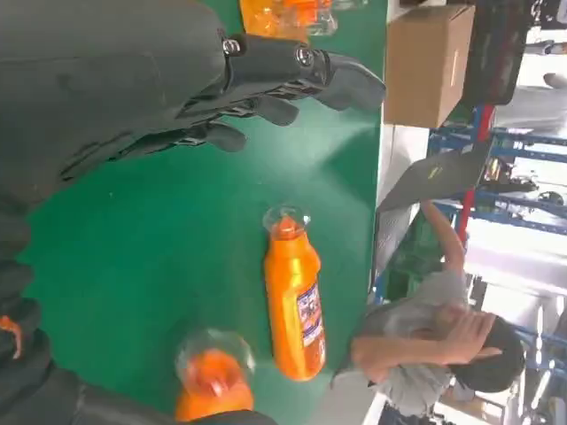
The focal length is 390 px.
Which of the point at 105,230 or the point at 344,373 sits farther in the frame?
the point at 344,373

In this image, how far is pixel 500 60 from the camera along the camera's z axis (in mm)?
1641

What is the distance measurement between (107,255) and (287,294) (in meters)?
0.27

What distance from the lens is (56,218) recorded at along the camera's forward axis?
27.5 centimetres

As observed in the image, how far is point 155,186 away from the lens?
34.9 cm

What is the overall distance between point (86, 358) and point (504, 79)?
1.89m

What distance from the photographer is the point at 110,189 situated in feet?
1.02

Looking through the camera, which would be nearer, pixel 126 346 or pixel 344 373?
pixel 126 346

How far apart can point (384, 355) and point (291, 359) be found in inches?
18.21

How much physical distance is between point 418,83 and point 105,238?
71.5 centimetres

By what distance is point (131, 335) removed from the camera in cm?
35.2

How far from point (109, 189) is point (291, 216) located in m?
0.26

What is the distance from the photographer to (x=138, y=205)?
0.34 meters

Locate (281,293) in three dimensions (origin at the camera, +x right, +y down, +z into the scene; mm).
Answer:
(-3, 111, 524)

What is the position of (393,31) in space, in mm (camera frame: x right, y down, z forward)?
(227, -373, 784)

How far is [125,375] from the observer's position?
0.35 metres

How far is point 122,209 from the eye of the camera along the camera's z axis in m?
0.32

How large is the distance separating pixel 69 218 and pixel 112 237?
0.140ft

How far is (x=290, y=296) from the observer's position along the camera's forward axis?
0.53 m

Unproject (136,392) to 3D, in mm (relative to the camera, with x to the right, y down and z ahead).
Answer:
(-141, 174, 368)
